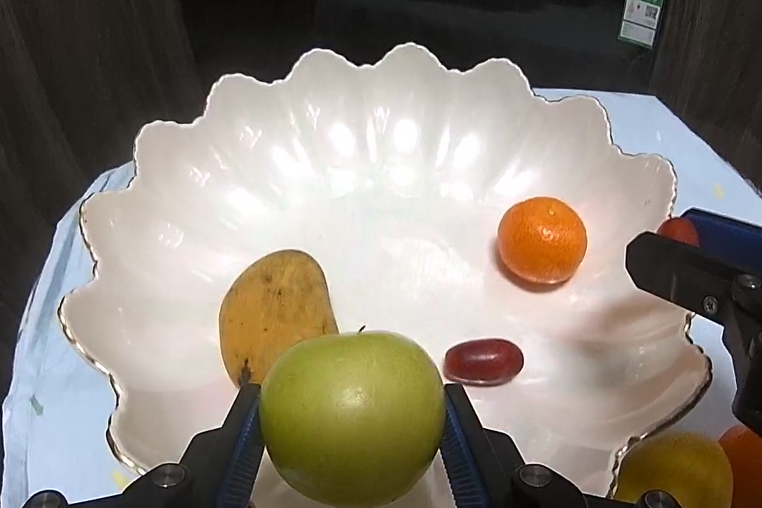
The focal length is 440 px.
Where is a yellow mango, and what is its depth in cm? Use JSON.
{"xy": [272, 308], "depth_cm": 16.3}
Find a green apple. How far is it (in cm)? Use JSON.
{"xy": [353, 418], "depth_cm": 8.7}
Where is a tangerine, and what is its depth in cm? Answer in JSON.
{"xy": [542, 241], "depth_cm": 18.5}
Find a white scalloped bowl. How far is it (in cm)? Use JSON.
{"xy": [187, 241], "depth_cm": 21.1}
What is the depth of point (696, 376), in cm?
10.3
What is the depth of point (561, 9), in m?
0.351
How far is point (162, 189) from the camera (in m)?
0.206
